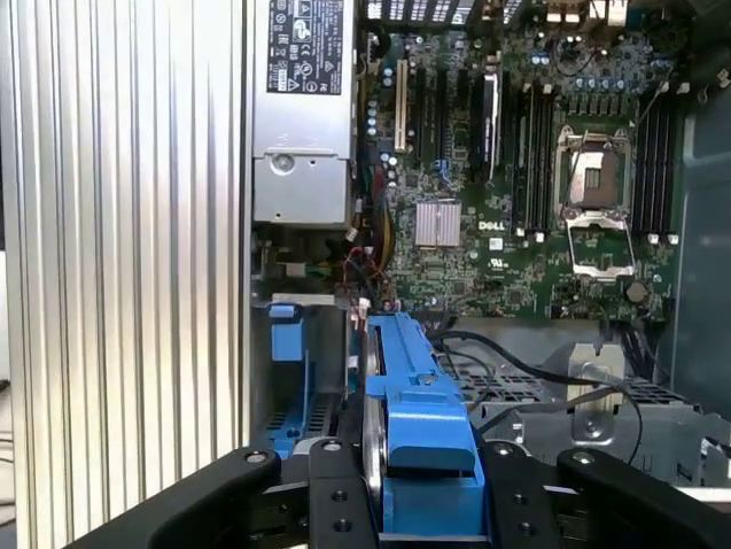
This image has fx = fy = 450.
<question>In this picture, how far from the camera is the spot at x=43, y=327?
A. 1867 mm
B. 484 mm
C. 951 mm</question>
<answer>B</answer>
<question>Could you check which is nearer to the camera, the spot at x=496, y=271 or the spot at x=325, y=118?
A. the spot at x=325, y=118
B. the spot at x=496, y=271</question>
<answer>A</answer>
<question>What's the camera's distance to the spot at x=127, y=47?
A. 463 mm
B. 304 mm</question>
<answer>A</answer>
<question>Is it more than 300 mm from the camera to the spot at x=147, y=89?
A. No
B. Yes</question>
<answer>B</answer>
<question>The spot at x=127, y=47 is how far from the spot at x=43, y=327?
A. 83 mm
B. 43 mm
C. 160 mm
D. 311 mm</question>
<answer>D</answer>
